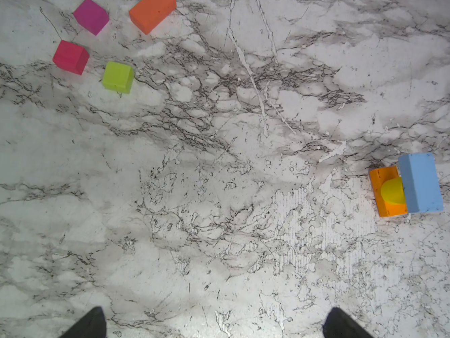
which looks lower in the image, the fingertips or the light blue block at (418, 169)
the fingertips
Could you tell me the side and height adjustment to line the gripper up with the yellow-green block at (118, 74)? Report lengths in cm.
left: 11.8 centimetres / up: 8.2 centimetres
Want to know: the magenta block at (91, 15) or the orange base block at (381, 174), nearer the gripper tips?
the orange base block
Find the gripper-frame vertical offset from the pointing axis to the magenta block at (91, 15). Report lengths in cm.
up: 14.7 centimetres
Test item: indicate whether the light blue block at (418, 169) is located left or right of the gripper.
right
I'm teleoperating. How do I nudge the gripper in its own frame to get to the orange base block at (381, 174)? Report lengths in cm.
right: 21.6 centimetres / down: 2.5 centimetres / forward: 20.4 centimetres
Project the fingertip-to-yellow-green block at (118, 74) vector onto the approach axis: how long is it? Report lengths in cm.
25.8 centimetres
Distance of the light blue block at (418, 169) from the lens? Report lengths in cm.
24.4 centimetres
